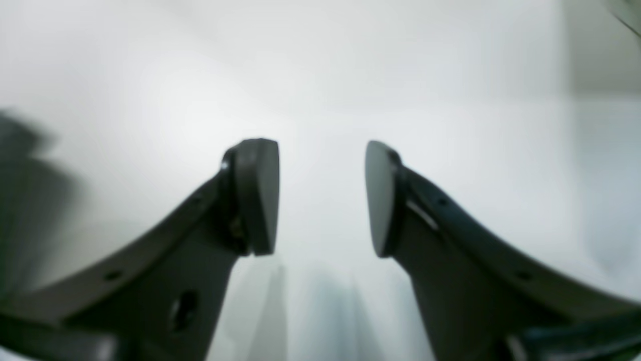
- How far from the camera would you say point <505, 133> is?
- 21.6 centimeters
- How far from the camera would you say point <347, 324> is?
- 15.1 centimeters
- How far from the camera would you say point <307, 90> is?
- 20.5 centimeters
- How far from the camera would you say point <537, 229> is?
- 18.9 centimeters
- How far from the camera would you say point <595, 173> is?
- 21.5 centimeters
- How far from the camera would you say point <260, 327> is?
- 14.4 centimeters
